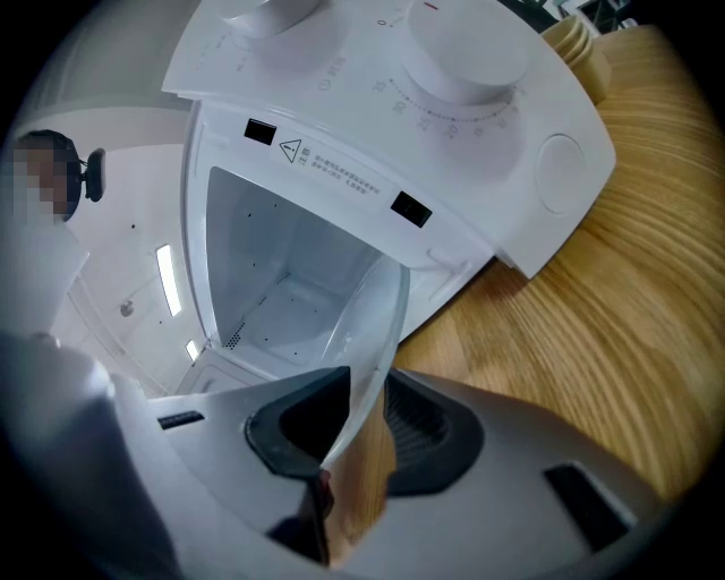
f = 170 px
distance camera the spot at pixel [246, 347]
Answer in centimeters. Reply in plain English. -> About 25.3 cm.
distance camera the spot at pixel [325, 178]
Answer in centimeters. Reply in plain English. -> About 8.6 cm.
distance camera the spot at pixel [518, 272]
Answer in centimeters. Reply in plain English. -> About 9.7 cm.
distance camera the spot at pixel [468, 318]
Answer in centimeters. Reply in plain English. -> About 12.5 cm.
